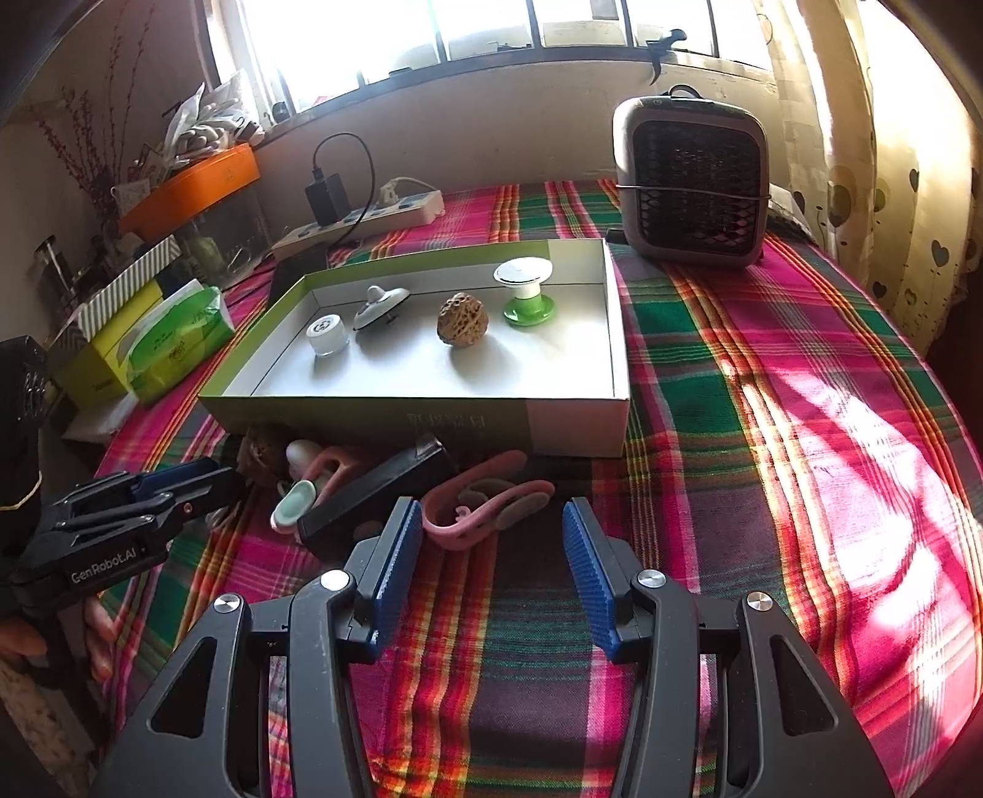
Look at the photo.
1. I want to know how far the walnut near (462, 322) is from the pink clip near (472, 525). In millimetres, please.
118
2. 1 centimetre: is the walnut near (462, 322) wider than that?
yep
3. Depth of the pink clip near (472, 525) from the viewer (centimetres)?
12.7
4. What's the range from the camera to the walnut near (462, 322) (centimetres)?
20.5
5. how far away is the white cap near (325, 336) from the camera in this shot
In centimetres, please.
23.4
